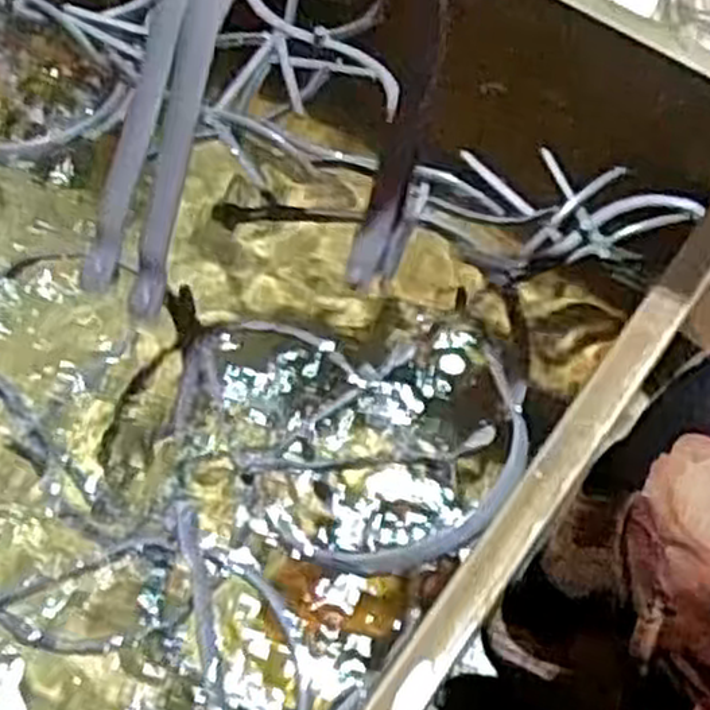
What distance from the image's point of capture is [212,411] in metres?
0.588

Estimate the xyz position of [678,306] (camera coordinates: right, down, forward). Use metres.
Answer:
(0.168, -0.025, 0.536)

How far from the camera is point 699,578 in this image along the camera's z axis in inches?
11.92

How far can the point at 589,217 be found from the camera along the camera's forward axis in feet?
2.164

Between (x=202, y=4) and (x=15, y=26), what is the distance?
0.330 metres

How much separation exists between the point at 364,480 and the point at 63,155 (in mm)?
292

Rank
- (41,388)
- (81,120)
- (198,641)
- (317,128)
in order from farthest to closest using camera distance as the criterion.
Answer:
(317,128), (81,120), (41,388), (198,641)

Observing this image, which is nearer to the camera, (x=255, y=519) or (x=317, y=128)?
(x=255, y=519)

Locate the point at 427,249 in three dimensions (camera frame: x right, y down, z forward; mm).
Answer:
(52, -75, 733)

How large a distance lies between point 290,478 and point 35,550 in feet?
0.468

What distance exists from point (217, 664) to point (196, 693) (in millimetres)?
17

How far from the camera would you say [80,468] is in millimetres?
575

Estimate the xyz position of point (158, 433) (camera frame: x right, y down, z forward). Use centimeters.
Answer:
(-11.1, 4.4, 57.8)

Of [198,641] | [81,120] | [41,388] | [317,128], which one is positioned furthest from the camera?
[317,128]

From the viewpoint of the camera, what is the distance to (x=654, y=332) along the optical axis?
20.79 inches

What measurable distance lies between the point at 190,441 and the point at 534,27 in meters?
0.343

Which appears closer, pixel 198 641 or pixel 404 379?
pixel 198 641

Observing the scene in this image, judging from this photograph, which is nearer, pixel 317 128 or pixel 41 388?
pixel 41 388

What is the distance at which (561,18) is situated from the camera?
645 mm

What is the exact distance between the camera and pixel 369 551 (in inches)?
21.77

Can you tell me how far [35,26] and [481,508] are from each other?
1.489 ft

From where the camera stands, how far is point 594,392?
51.3cm

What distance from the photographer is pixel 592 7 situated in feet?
2.079
